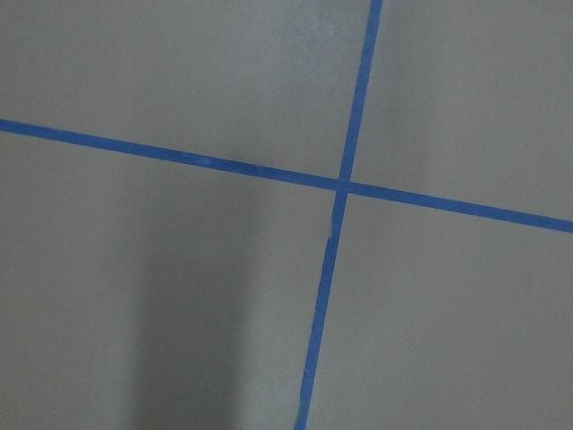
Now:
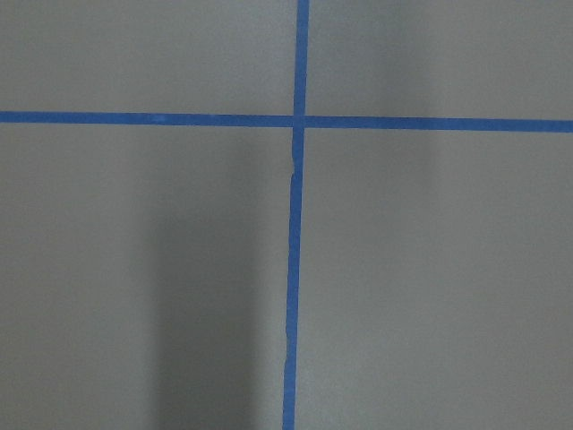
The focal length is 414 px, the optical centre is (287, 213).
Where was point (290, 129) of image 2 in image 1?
[333, 192]
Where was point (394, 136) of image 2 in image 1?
[433, 215]
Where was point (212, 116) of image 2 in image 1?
[258, 167]
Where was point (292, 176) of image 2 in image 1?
[328, 238]
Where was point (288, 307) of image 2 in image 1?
[306, 369]
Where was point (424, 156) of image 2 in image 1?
[459, 239]
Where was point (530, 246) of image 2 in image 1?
[547, 341]
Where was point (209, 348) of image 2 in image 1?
[219, 401]
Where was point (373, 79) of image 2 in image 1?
[421, 157]
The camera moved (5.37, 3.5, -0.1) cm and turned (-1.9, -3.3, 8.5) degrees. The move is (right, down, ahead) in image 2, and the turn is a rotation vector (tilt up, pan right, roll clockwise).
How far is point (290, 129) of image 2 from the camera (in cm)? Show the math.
Match in image 1: (333, 192)
Lens distortion: small
Without the rotation = (333, 192) rotated by (1.9, 3.3, -8.5) degrees = (353, 170)
Shift in x = 353 - 290 = 63 px
Pixels from centre = 353 - 287 = 66 px
Depth = (focal length · move right - pixels from centre · move ahead) / shift = (414 · 5.37 - 66 · (-0.1)) / 63 = (2223.18 - (-6.6)) / 63 = 2229.78 / 63 = 35.4 cm
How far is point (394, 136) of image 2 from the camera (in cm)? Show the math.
Match in image 1: (433, 215)
Lens distortion: small
Without the rotation = (433, 215) rotated by (1.9, 3.3, -8.5) degrees = (458, 177)
Shift in x = 458 - 394 = 64 px
Pixels from centre = 458 - 287 = 171 px
Depth = (focal length · move right - pixels from centre · move ahead) / shift = (414 · 5.37 - 171 · (-0.1)) / 64 = (2223.18 - (-17.1)) / 64 = 2240.28 / 64 = 35.0 cm
